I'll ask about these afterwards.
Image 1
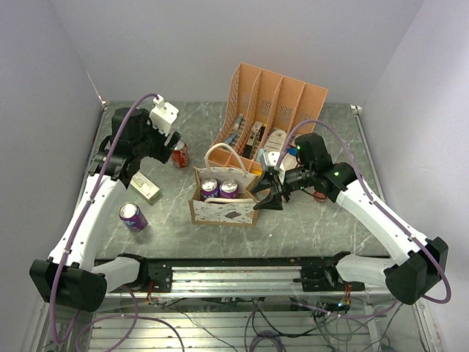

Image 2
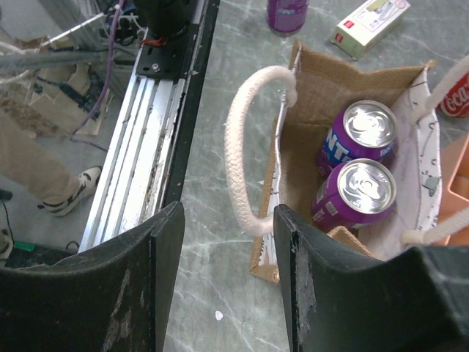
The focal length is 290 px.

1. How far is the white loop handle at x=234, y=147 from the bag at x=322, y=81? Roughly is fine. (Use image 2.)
About 19 cm
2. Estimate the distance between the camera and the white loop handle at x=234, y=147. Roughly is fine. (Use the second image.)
About 15 cm
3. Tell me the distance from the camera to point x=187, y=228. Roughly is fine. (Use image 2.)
About 38 cm
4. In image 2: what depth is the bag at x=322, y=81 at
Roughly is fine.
About 29 cm
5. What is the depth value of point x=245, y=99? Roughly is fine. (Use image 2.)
About 16 cm
